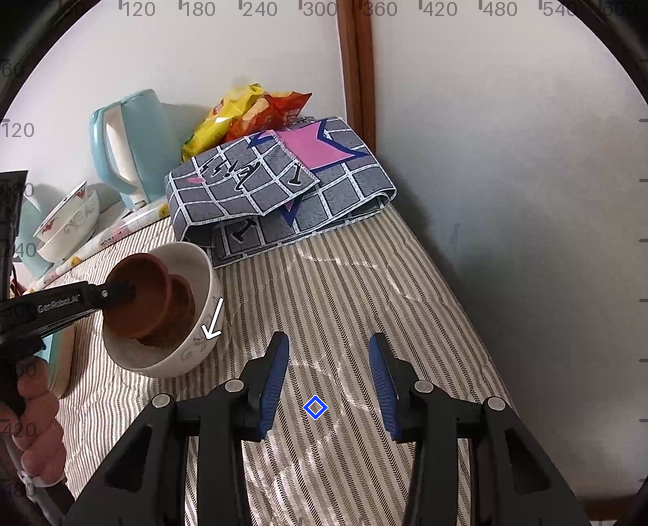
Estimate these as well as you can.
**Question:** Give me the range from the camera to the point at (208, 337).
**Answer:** 6.4 inches.

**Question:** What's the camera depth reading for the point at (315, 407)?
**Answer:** 6.5 inches.

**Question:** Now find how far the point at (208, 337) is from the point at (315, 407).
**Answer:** 3.7 inches.

